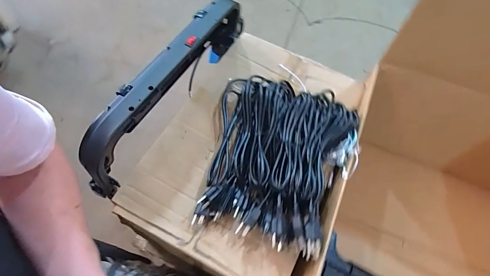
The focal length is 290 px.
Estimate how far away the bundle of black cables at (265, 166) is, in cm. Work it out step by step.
Opposite edges: (322, 91), (277, 251)
Actual size ~ 33.5 cm
Size in the image = sqrt((322 - 277)**2 + (251 - 91)**2) = 166 px
Distance from the camera = focal length * actual size / size in the image = 290 * 33.5 / 166 = 58.5 cm
